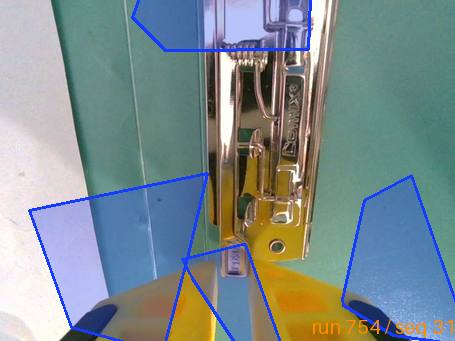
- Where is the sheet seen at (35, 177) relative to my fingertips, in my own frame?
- left: 6.5 centimeters; up: 3.0 centimeters; forward: 1.2 centimeters
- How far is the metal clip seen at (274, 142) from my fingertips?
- ~4.6 centimeters
